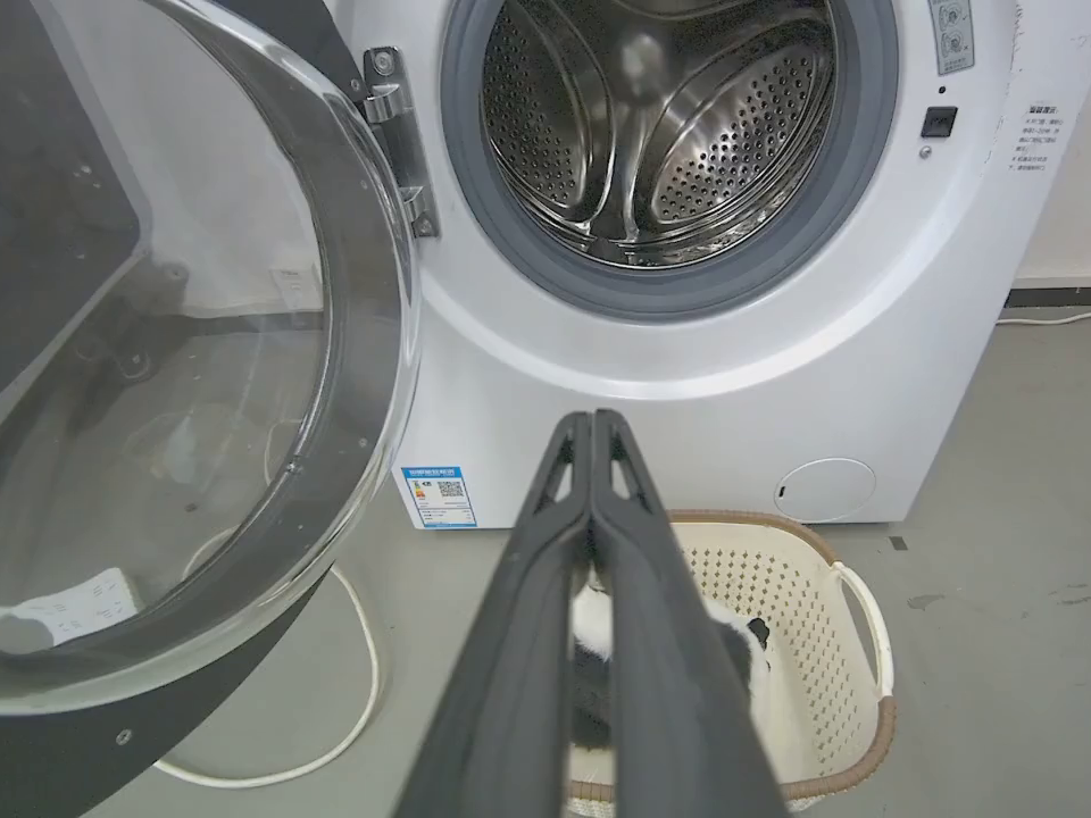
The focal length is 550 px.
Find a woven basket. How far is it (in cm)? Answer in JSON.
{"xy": [765, 566], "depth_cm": 54.9}
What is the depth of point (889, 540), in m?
0.684
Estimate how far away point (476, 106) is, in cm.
41.0
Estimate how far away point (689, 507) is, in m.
0.649
